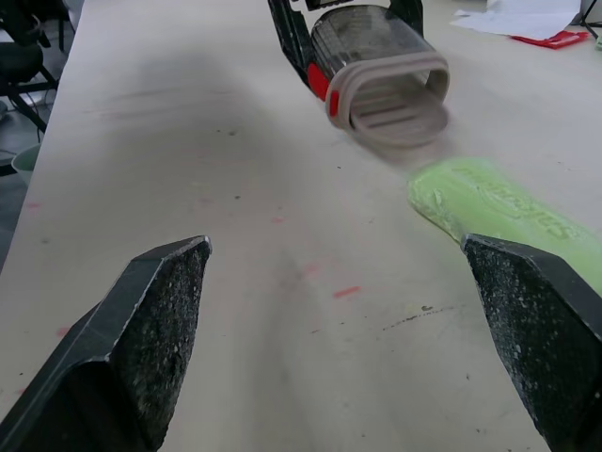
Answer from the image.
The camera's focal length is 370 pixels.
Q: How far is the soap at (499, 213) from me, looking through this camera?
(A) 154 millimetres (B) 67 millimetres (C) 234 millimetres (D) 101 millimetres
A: A
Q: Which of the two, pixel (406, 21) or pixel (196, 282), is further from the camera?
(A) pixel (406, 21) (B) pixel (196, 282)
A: A
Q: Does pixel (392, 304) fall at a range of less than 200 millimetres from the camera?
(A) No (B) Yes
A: B
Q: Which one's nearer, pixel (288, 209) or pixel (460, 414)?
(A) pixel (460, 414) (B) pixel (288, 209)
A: A
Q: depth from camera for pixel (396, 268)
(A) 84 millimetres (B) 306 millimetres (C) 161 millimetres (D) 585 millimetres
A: C
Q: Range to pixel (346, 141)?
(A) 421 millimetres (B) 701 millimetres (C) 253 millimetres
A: C
